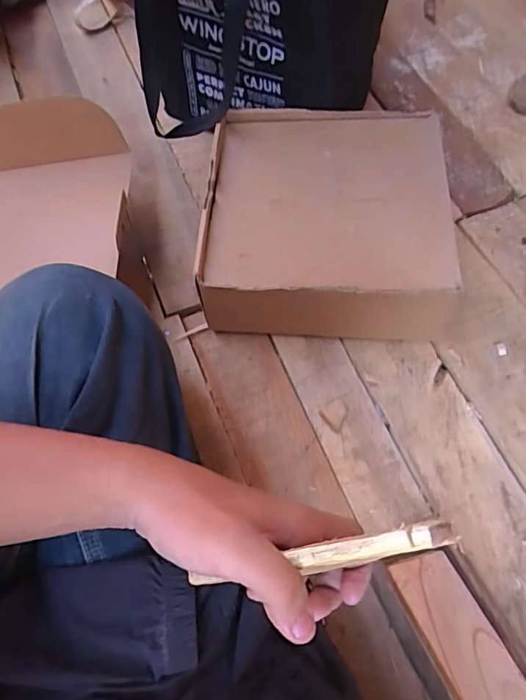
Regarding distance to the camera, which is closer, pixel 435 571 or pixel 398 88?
pixel 435 571

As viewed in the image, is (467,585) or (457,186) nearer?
(467,585)

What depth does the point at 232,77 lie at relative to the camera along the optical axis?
2.013ft

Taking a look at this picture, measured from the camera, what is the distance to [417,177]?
1.777ft

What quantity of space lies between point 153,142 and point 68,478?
1.915 feet

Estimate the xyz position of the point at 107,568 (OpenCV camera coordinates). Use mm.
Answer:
(-93, 131, 298)

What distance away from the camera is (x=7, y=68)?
2.938 ft

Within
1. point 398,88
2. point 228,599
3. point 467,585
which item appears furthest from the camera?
point 398,88

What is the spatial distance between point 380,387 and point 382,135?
11.37 inches

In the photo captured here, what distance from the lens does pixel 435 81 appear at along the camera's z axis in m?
0.761

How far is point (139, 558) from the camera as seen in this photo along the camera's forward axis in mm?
300

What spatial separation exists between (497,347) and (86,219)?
18.85 inches

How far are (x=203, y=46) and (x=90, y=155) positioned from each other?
0.191m

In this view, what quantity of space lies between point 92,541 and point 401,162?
483 millimetres

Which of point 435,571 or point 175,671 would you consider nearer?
point 175,671

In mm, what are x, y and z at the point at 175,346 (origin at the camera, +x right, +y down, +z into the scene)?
(-101, -4, 572)

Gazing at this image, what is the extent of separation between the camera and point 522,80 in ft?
2.434

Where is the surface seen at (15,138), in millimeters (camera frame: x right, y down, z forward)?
(-293, -251, 588)

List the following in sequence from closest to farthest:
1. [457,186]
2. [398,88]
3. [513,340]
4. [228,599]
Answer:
[228,599], [513,340], [457,186], [398,88]

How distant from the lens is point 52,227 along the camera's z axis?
57.3cm

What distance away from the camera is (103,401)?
0.304 metres

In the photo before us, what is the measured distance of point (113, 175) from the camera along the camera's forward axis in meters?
0.561

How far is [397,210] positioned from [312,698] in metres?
0.437
